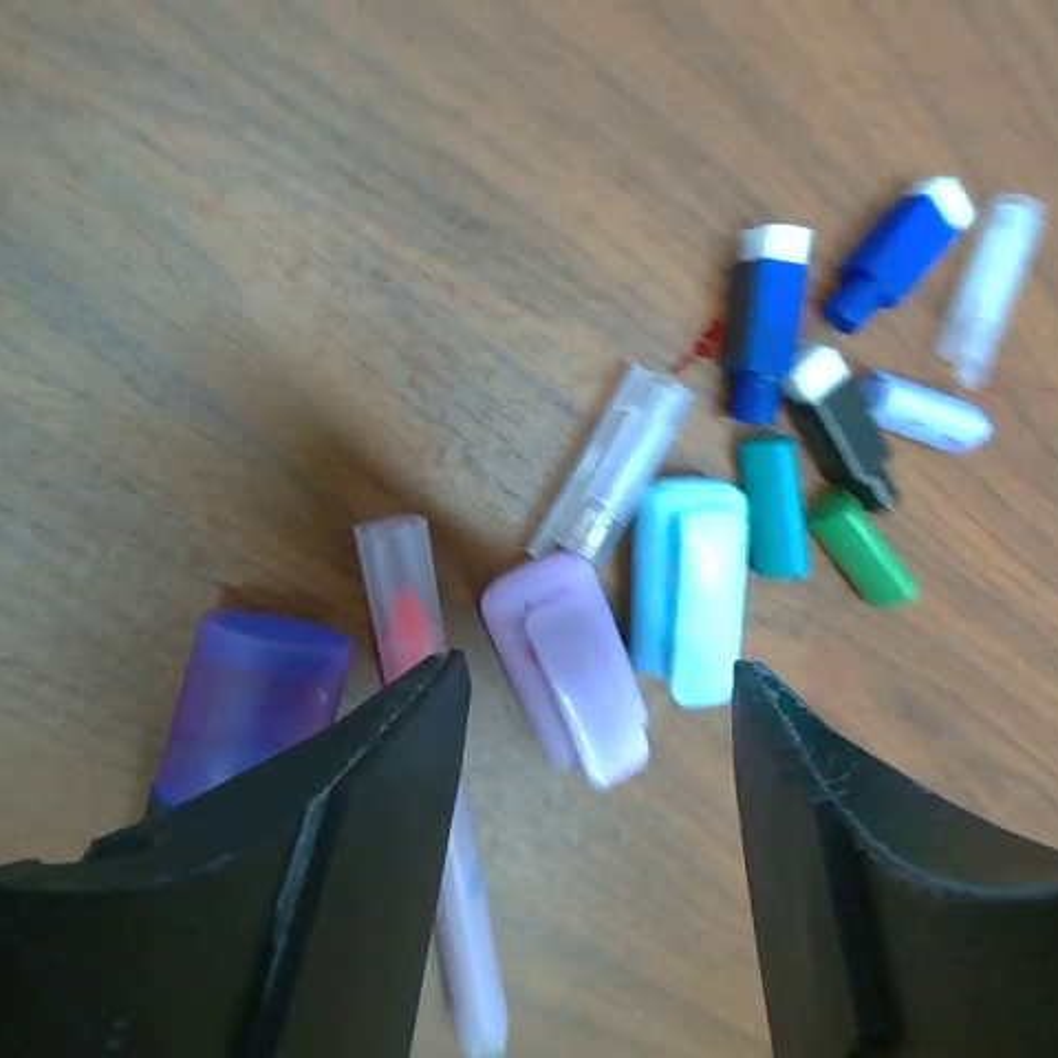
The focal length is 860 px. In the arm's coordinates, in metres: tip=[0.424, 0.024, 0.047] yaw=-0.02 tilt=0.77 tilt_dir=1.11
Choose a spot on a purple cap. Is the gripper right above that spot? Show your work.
Purple cap: pixel (265, 677)
Going straight down, the gripper lands at: (567, 653)
Gap right in the image ≈ -0.053 m
Gap up in the image ≈ 0.001 m
Image right, in the arm's axes = (cos(yaw), sin(yaw)) = (cos(-0.02), sin(-0.02)) = (1.000, -0.020)
Image up, in the arm's axes = (-sin(yaw), cos(yaw)) = (0.020, 1.000)
Move = gap right · image right + gap up · image up = -0.053 · (1.000, -0.020) + 0.001 · (0.020, 1.000) = (-0.053, 0.002) m
New position = tip + move = (0.424, 0.024) + (-0.053, 0.002) = (0.371, 0.026) m
Distance to move = √((-0.053)² + 0.002²) = 0.053 m
Lined up (within 0.02 m)? 0.053 ≥ 0.02, so no
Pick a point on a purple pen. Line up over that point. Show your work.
Purple pen: pixel (397, 560)
Going straight down, the gripper lands at: (567, 653)
Gap right in the image ≈ -0.030 m
Gap up in the image ≈ 0.018 m
Image right, in the arm's axes = (cos(yaw), sin(yaw)) = (cos(-0.02), sin(-0.02)) = (1.000, -0.020)
Image up, in the arm's axes = (-sin(yaw), cos(yaw)) = (0.020, 1.000)
Move = gap right · image right + gap up · image up = -0.030 · (1.000, -0.020) + 0.018 · (0.020, 1.000) = (-0.030, 0.019) m
New position = tip + move = (0.424, 0.024) + (-0.030, 0.019) = (0.394, 0.043) m
Distance to move = √((-0.030)² + 0.019²) = 0.036 m
Lined up before moving (within 0.02 m)? 0.036 ≥ 0.02, so no
